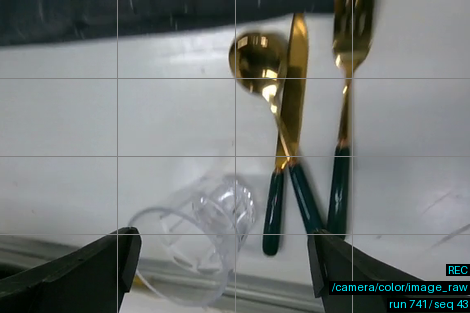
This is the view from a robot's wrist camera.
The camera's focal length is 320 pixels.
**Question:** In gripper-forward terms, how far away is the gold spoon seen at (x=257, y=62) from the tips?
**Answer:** 5.5 inches.

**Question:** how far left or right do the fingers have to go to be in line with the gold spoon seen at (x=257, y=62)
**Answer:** Right: 0.8 inches.

